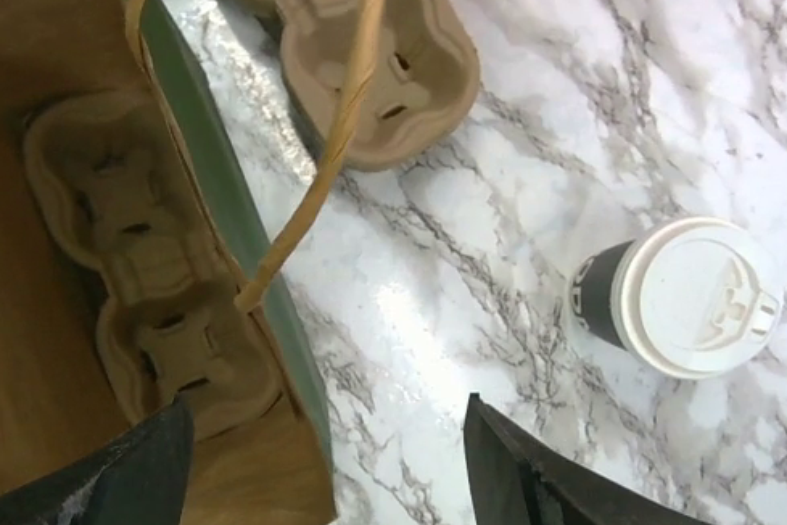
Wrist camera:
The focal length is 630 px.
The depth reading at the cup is 13.1 inches.
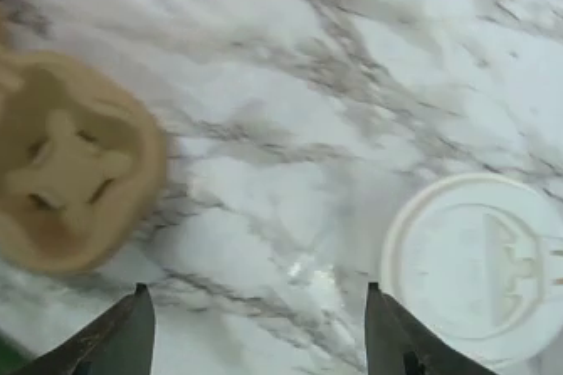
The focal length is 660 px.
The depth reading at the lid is 11.3 inches.
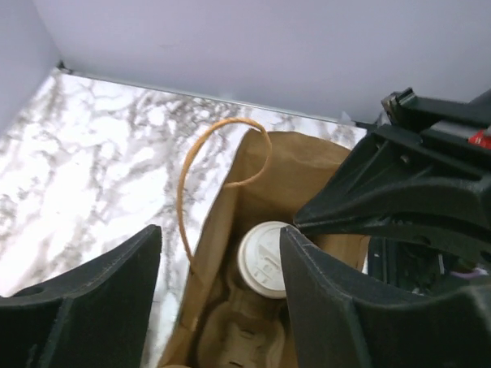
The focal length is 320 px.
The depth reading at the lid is 14.5 inches.
